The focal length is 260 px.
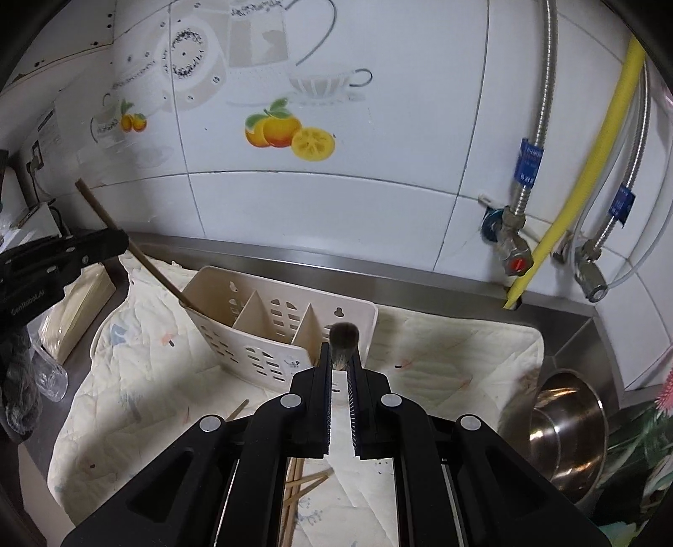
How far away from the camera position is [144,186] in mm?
304

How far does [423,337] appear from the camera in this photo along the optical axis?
338mm

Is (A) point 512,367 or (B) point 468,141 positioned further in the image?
(A) point 512,367

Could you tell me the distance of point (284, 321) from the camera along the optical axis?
29.3cm

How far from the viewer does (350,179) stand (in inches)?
10.06

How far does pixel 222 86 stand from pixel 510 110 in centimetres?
28.9

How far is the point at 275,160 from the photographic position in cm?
25.4

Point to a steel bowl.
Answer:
(568, 438)

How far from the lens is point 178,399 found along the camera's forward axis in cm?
28.8

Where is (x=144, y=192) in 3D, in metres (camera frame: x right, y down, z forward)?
(-0.306, -0.150, 0.312)

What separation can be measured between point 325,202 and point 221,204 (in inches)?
5.65

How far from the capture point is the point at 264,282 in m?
0.26

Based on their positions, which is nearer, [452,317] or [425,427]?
[425,427]

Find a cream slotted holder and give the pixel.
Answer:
[269,333]

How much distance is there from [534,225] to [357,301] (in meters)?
0.23

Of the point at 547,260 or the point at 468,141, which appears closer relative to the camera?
the point at 468,141

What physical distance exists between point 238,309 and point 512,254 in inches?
11.84

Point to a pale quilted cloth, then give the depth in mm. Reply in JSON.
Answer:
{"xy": [139, 379], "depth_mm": 296}

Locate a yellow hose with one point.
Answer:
(589,160)

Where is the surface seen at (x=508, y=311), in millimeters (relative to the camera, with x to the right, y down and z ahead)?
(240, 35, 300)

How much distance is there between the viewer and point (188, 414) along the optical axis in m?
0.28
